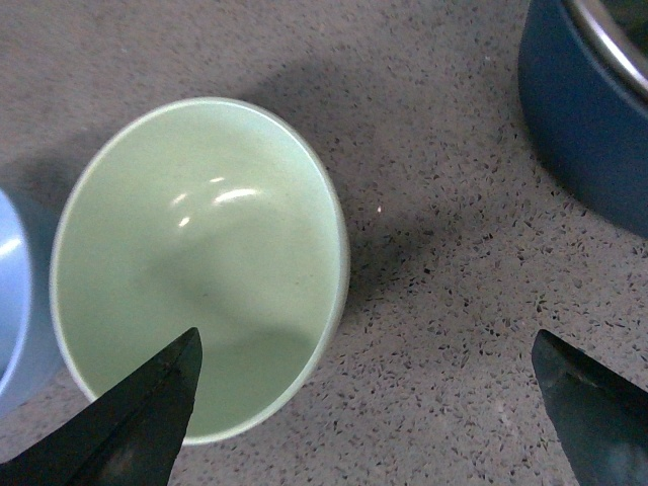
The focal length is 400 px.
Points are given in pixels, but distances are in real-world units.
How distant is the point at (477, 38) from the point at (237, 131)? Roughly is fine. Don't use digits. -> Twelve centimetres
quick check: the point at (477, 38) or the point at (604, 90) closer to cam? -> The point at (604, 90)
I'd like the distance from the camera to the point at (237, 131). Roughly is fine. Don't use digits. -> Sixteen centimetres
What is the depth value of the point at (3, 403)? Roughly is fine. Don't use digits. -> Eighteen centimetres
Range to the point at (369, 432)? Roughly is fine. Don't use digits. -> Eighteen centimetres
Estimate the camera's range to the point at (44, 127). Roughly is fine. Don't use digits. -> Twenty-six centimetres
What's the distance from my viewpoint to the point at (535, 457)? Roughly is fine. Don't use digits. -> Sixteen centimetres
